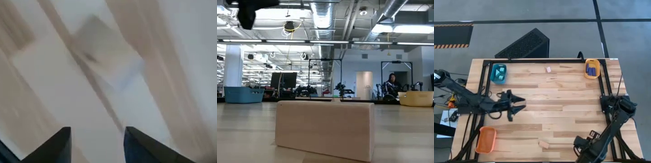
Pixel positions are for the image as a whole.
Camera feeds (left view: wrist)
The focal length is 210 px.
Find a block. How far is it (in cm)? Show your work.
Location: (105, 49)
Edge pixels: (78, 28), (132, 75)
Apparent span = sqrt((132 - 78)^2 + (75 - 28)^2) = 72 px
True span ≈ 6.3 cm
Distance from the camera = focal length * true span / apparent span = 210 * 6.3 / 72 = 18.4 cm
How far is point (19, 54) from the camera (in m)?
0.166
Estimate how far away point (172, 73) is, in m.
0.197
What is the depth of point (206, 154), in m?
0.251
